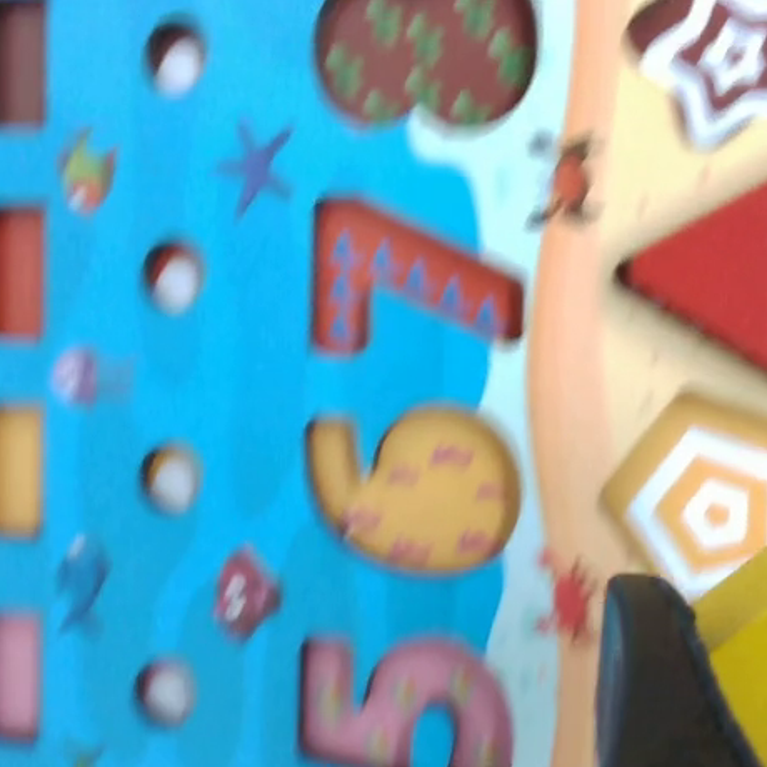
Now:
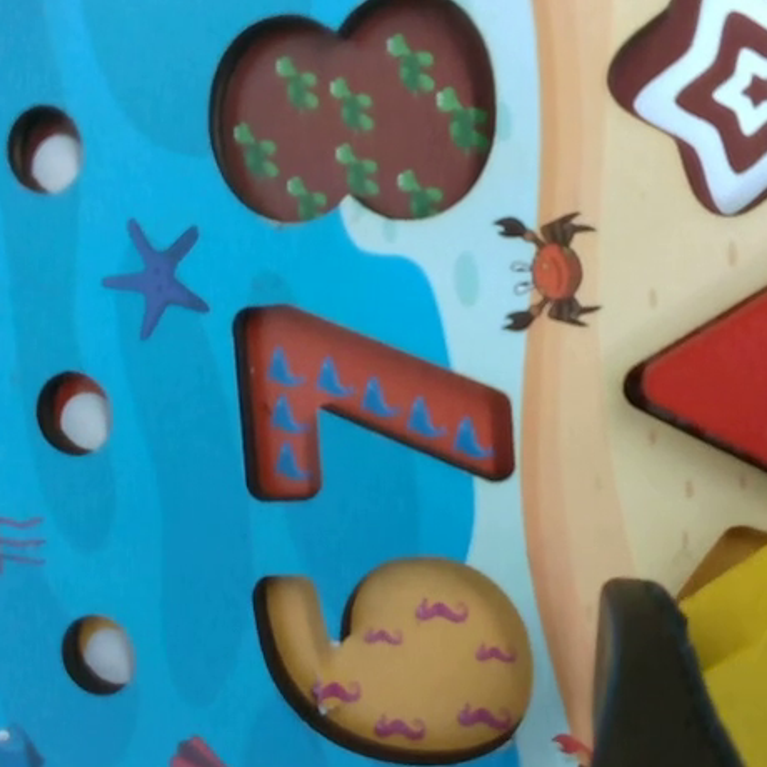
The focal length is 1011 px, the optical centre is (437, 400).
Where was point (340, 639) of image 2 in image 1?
[370, 472]
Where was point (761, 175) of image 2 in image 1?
[730, 120]
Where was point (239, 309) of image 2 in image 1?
[317, 196]
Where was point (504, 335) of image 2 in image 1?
[525, 229]
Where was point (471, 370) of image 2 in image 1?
[496, 257]
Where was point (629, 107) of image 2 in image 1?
[638, 59]
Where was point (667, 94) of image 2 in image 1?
[668, 52]
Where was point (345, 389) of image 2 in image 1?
[395, 267]
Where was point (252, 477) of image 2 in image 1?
[311, 335]
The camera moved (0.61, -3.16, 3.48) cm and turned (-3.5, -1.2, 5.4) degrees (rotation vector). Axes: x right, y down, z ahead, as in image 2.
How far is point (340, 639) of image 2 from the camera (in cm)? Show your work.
Match in image 1: (370, 472)
Lens distortion: small
Corrected for the turn = (370, 472) rotated by (3.5, 1.2, -5.4) degrees = (396, 415)
Disparity in y = 415 - 639 = -224 px
Pixels from centre = 415 - 400 = 15 px
Depth = (focal length · move down - pixels from centre · move ahead) / disparity = (1011 · (-3.16) - 15 · 3.48) / (-224) = (-3194.76 - 52.2) / (-224) = -3246.96 / (-224) = 14.5 cm
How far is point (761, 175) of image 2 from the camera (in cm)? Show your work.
Match in image 1: (730, 120)
Lens distortion: small
Corrected for the turn = (730, 120) rotated by (3.5, 1.2, -5.4) degrees = (728, 22)
Disparity in y = 22 - 175 = -153 px
Pixels from centre = 22 - 400 = -378 px
Depth = (focal length · move down - pixels from centre · move ahead) / disparity = (1011 · (-3.16) - (-378) · 3.48) / (-153) = (-3194.76 - (-1315.44)) / (-153) = -1879.32 / (-153) = 12.3 cm
